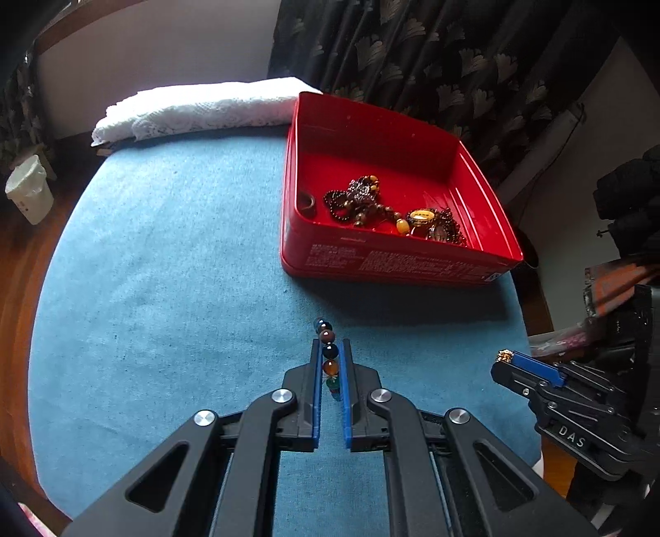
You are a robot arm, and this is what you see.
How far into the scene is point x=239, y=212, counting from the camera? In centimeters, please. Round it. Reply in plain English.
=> As far as I can tell, point x=239, y=212 is 22 cm from the camera.
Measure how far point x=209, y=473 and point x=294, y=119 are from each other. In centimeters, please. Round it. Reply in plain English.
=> The distance of point x=209, y=473 from point x=294, y=119 is about 27 cm.
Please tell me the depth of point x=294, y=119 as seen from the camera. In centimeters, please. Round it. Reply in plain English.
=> Looking through the camera, point x=294, y=119 is about 22 cm away.
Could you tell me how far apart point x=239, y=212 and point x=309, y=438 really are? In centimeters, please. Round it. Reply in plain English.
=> Measured in 3D, the distance from point x=239, y=212 to point x=309, y=438 is 21 cm.
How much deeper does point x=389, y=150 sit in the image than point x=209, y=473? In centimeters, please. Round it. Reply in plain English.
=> Measured from the camera, point x=389, y=150 sits behind point x=209, y=473 by 30 cm.
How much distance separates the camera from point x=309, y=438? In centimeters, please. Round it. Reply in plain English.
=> The estimated depth of point x=309, y=438 from the camera is 6 cm.
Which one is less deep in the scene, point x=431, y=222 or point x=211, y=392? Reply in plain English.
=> When point x=431, y=222 and point x=211, y=392 are compared by distance to the camera, the closer is point x=211, y=392.
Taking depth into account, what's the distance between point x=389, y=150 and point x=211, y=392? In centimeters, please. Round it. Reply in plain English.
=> Point x=389, y=150 and point x=211, y=392 sit about 38 cm from each other.
